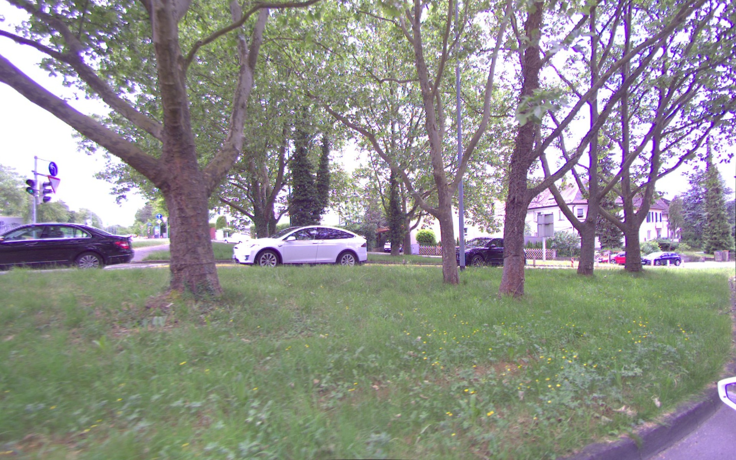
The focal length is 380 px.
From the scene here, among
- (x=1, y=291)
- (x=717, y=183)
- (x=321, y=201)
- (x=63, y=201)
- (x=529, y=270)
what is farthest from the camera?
(x=63, y=201)

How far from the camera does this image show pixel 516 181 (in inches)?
324

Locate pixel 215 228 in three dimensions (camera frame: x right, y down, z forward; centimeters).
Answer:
(-2448, -66, 5942)

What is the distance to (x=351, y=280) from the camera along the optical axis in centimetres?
886

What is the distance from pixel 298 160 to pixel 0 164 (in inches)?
2096

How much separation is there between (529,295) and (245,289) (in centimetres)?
572

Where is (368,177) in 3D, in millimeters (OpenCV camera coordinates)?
(-252, -5509, 38978)

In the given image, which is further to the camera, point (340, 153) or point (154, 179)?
point (340, 153)

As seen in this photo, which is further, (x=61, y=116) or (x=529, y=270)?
(x=529, y=270)

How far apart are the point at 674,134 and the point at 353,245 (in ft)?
57.3

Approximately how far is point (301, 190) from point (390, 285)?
20.4 meters

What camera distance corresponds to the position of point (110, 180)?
18.7m

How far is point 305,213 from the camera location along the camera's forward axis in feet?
92.6

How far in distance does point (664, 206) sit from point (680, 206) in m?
13.2

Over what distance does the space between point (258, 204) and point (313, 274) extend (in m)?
14.8

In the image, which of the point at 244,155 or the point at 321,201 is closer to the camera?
the point at 244,155

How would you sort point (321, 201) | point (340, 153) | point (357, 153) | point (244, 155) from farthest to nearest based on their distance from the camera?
point (357, 153), point (340, 153), point (321, 201), point (244, 155)

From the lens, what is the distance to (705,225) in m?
53.9

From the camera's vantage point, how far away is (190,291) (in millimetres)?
5938

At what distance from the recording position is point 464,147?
1065cm

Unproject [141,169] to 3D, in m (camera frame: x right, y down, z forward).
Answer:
(-3.50, -0.93, 5.75)

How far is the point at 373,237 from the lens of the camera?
49467 mm

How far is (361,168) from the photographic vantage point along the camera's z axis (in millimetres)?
34428
